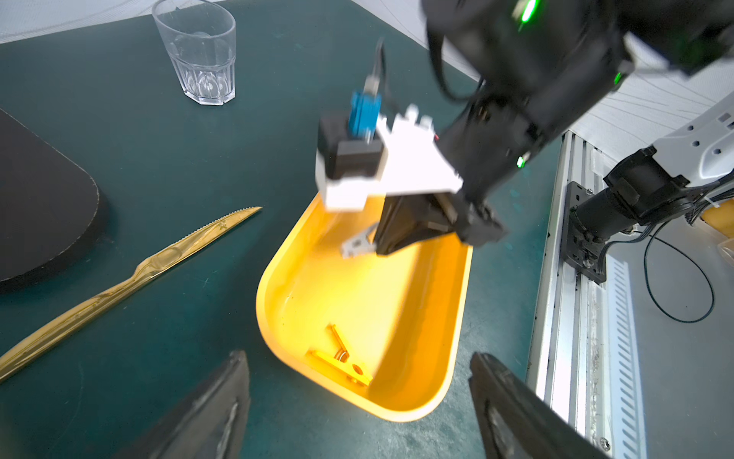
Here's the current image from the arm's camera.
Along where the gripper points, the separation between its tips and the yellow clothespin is 0.09 m.
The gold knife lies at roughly 0.20 m from the camera.
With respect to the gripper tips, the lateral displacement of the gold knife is 0.22 m left.
